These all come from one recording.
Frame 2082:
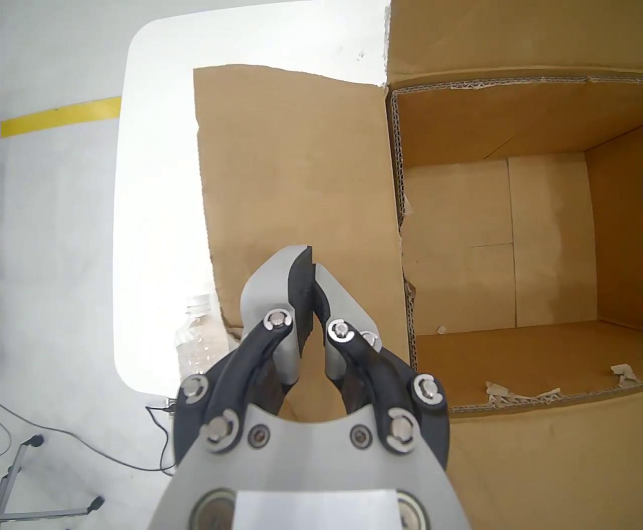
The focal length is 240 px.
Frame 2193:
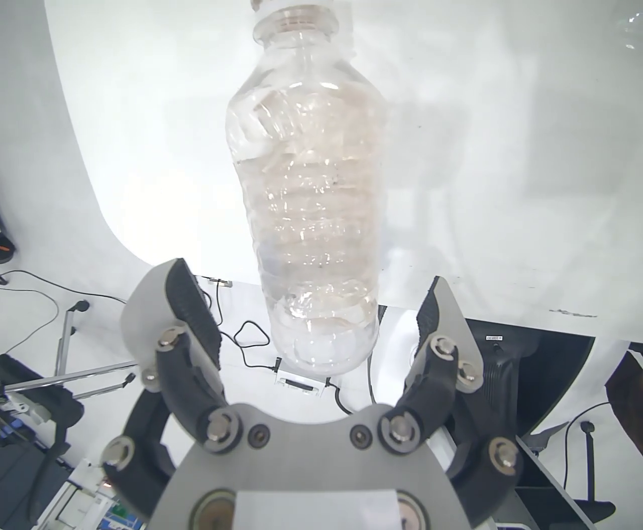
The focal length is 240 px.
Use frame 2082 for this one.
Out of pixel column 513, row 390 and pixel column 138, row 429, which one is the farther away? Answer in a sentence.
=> Pixel column 138, row 429, it's more distant.
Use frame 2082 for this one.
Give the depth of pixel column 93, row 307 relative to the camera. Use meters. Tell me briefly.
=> Approximately 1.039 m.
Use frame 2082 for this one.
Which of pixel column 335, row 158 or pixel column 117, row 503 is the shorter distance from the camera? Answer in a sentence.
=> Pixel column 335, row 158 is nearer.
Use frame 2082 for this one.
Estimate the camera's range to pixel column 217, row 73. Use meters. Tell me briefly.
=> About 0.156 m.
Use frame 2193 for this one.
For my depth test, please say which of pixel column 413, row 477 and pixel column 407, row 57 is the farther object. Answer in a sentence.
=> Pixel column 407, row 57 lies farther out.
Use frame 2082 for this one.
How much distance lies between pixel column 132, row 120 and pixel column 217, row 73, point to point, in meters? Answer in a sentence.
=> It comes to 0.308 m.
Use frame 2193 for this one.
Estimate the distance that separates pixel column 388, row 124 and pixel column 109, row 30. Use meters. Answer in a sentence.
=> It's about 0.163 m.
